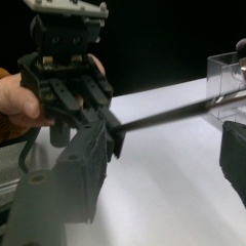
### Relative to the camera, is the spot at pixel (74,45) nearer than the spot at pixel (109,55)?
Yes

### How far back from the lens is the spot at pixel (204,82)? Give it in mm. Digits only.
534

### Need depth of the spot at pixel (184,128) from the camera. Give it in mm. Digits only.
367

